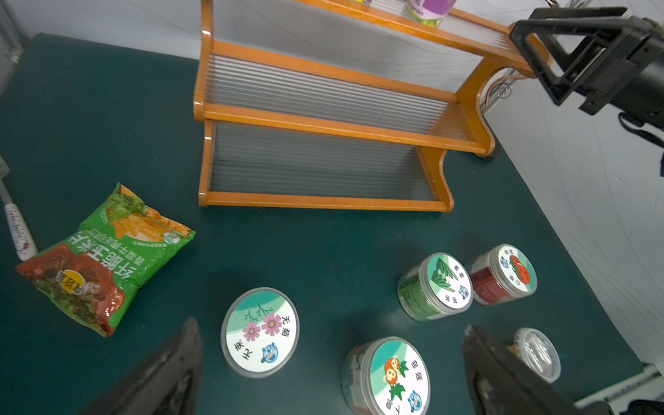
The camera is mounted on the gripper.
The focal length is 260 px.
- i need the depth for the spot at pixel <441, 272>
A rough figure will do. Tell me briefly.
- Roughly 41 cm.
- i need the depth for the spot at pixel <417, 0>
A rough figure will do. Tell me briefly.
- Roughly 31 cm.
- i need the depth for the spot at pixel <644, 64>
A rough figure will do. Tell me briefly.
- Roughly 18 cm.
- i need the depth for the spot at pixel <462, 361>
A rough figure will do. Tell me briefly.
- Roughly 45 cm.
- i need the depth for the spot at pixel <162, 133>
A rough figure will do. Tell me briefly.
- Roughly 46 cm.
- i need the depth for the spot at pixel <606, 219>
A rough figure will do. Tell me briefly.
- Roughly 62 cm.
